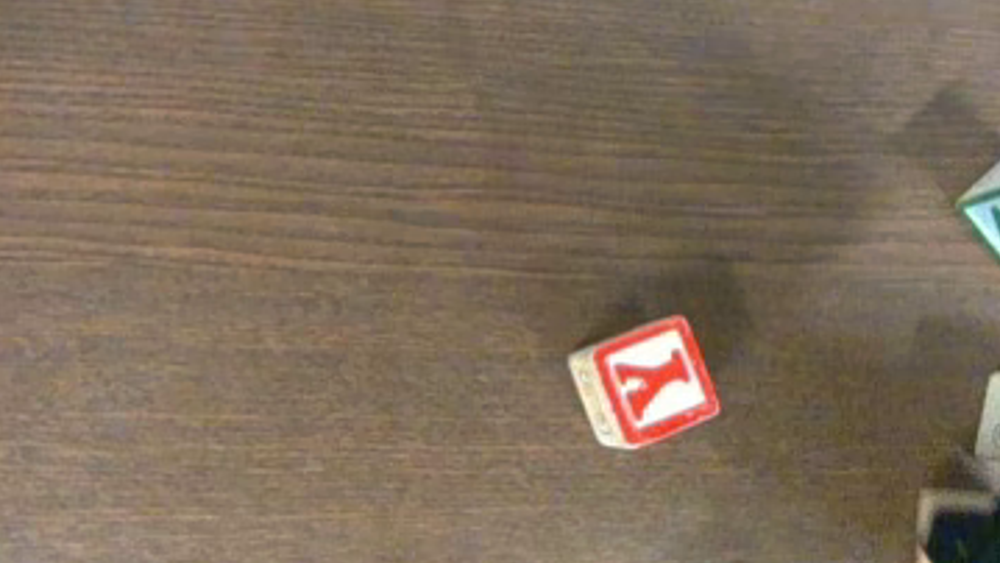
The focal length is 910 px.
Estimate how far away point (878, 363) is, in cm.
29.5
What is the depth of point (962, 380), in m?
0.297
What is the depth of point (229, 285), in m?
0.273
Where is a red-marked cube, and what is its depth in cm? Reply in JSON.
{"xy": [644, 388], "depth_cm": 25.1}
